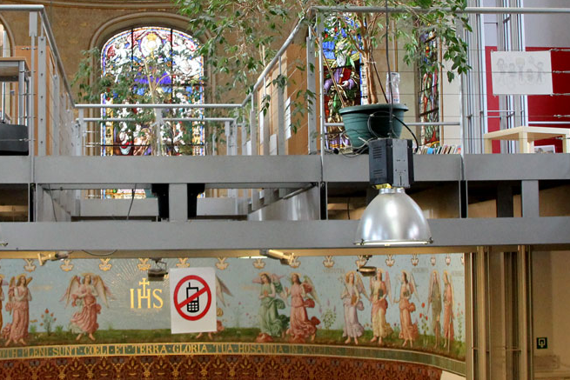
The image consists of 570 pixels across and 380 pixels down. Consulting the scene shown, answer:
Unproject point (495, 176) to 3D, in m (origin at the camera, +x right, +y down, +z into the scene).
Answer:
(1.33, -0.08, 6.18)

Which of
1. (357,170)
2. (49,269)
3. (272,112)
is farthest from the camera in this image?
(49,269)

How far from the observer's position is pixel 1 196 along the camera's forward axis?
699 cm

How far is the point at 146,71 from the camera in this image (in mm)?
15169

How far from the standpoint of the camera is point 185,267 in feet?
41.6

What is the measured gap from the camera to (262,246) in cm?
574

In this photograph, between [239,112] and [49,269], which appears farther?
[49,269]

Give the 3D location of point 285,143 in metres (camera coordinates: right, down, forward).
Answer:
(0.00, -0.36, 7.30)

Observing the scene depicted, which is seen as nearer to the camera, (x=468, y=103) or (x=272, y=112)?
(x=272, y=112)

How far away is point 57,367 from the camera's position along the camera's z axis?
13319 millimetres

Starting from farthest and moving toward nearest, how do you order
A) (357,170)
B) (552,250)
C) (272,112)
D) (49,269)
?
1. (49,269)
2. (552,250)
3. (272,112)
4. (357,170)

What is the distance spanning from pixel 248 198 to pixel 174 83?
24.8ft

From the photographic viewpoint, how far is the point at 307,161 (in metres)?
5.96

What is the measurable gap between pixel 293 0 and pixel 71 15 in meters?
10.1

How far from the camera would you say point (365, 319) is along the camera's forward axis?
13.0 metres

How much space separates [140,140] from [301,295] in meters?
3.60

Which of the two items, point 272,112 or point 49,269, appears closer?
point 272,112

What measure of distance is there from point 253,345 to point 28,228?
8.58m

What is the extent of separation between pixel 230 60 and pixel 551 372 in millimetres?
5079

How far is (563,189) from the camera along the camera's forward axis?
6957 mm

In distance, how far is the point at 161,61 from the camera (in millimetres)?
16846

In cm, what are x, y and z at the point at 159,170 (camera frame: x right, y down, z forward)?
(-78, -12, 580)

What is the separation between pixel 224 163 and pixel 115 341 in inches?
331
